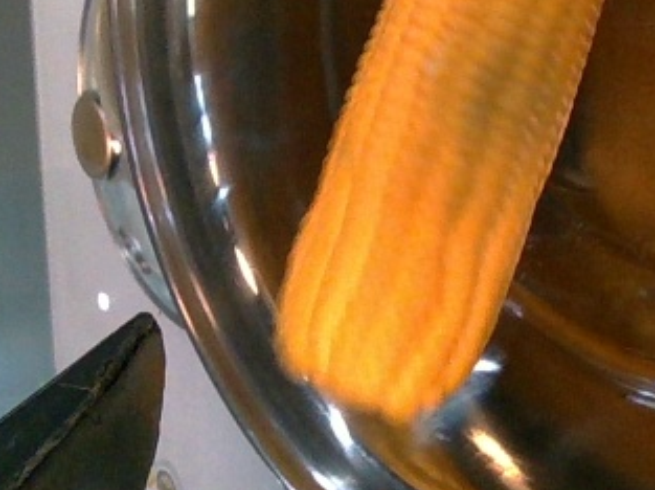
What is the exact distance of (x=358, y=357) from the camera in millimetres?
171

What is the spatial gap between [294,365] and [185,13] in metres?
0.101

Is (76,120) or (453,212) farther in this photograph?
(76,120)

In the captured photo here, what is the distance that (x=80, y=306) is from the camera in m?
0.599

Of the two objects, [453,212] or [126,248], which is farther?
[126,248]

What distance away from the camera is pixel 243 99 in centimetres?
23.3

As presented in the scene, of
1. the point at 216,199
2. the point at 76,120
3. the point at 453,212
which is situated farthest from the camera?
the point at 76,120

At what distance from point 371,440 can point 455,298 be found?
46mm

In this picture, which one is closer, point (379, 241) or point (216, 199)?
point (379, 241)

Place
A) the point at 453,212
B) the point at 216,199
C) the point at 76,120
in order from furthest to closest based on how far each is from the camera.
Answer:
the point at 76,120, the point at 216,199, the point at 453,212

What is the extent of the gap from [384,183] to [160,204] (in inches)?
3.16

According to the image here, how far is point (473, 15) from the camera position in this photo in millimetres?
166

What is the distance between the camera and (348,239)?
174 mm

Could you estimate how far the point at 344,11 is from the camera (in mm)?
245

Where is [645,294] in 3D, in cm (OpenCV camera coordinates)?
(8.7, 1.4, 22.1)

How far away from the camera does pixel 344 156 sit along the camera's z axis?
7.07 inches

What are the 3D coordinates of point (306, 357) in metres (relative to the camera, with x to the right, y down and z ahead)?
(-0.004, 0.023, 0.177)

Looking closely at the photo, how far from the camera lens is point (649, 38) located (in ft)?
0.699

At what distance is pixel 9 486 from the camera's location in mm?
78

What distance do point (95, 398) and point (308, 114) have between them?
0.163 meters

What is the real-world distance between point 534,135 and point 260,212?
90 millimetres

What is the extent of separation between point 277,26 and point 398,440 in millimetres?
118

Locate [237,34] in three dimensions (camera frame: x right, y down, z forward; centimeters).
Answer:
(-2.4, -5.8, 23.0)
